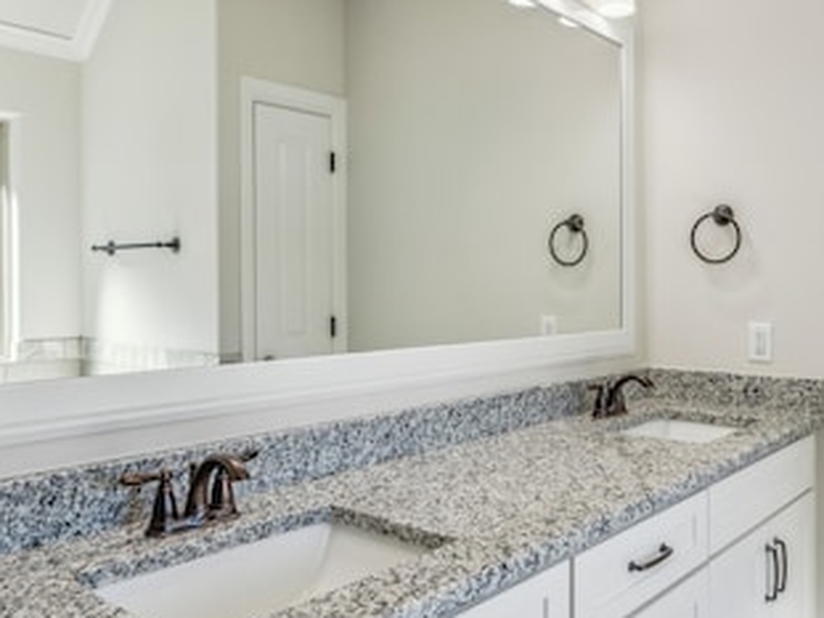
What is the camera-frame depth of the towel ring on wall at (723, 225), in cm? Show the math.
Edge pixels: (717, 204), (717, 265)
True size across the line of sight ≈ 19.2 cm
Size in pixels = 265 − 204 = 61 px
Focal length ≈ 760 px
Distance from the camera = focal length × true size / size in pixels = 760 × 19.2 / 61 = 239.2 cm
